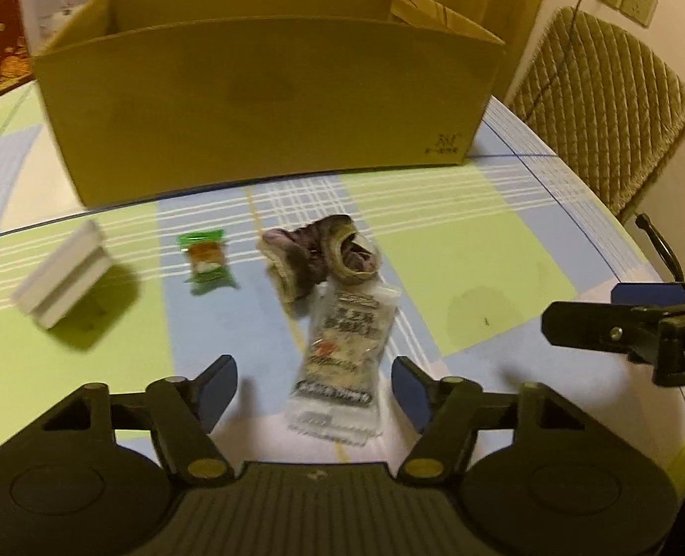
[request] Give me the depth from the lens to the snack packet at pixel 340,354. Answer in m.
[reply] 0.177
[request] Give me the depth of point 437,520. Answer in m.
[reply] 0.048
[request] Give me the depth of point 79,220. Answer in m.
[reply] 0.225
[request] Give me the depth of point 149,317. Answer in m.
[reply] 0.194
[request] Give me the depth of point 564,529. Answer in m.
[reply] 0.040
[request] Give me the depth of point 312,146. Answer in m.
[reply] 0.264
